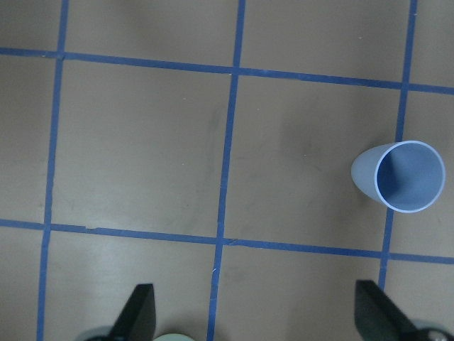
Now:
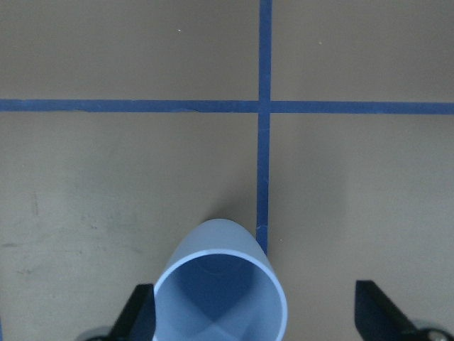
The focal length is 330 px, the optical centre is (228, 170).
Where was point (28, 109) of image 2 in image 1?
[266, 76]
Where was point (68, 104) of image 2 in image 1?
[290, 75]
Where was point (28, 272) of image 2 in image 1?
[249, 176]
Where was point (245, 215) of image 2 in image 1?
hidden
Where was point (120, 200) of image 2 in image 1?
[313, 135]
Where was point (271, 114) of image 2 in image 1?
[408, 91]
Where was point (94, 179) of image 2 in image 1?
[299, 121]
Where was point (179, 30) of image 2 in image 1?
[360, 38]
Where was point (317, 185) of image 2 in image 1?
[432, 136]
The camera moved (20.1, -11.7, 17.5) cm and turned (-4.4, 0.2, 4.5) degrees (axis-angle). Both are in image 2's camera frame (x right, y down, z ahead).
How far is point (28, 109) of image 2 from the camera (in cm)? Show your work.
Match in image 1: (266, 76)
Lens distortion: small
With the camera's turn undone = (266, 76) rotated by (4.4, -0.2, -4.5) degrees = (257, 45)
Parallax in x = 257 - 28 = 229 px
Pixels from centre = 257 - 228 = 29 px
Depth = (focal length * move right - pixels from centre * move ahead) / parallax = (330 * 20.1 - 29 * 17.5) / 229 = (6633 - 507.5) / 229 = 6125.5 / 229 = 26.7 cm
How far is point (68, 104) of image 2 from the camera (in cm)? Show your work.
Match in image 1: (290, 75)
Lens distortion: small
With the camera's turn undone = (290, 75) rotated by (4.4, -0.2, -4.5) degrees = (282, 42)
Parallax in x = 282 - 68 = 214 px
Pixels from centre = 282 - 228 = 54 px
Depth = (focal length * move right - pixels from centre * move ahead) / parallax = (330 * 20.1 - 54 * 17.5) / 214 = (6633 - 945) / 214 = 5688 / 214 = 26.6 cm
